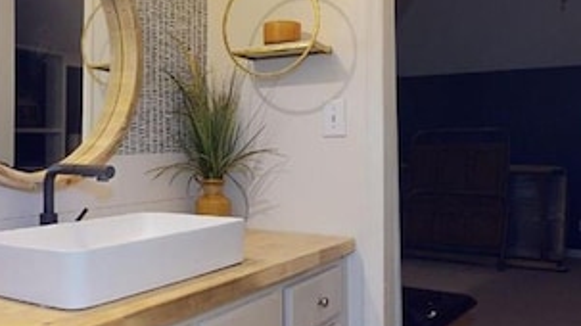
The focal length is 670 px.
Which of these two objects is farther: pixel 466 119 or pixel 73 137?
pixel 466 119

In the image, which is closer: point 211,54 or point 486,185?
point 211,54

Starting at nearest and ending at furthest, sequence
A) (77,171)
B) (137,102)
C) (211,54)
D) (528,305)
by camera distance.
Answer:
(77,171) → (137,102) → (211,54) → (528,305)

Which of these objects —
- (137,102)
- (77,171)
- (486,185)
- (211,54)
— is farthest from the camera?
(486,185)

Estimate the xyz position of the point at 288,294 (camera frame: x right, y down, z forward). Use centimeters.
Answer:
(-1, 35, 181)

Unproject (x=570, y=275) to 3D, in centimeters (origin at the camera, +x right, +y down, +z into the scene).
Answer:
(239, 96, 621)

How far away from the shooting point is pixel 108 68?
199 centimetres

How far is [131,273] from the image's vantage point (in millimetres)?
1296

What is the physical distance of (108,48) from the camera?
1998 millimetres

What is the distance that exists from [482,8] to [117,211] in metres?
5.66

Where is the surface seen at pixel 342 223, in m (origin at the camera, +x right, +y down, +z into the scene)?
(0.16, 0.19, 2.21)

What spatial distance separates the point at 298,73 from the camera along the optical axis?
2.27 meters

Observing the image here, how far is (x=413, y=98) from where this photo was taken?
295 inches

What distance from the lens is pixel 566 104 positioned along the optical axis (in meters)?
6.93

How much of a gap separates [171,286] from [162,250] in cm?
8

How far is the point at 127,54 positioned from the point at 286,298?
2.88 ft

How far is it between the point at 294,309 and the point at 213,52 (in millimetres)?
1023

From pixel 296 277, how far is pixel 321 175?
1.57 ft

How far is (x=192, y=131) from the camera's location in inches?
89.3

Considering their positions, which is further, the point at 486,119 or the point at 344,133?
the point at 486,119

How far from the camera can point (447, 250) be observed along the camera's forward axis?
673 cm

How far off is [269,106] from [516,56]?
17.4 ft

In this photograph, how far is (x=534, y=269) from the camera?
642cm
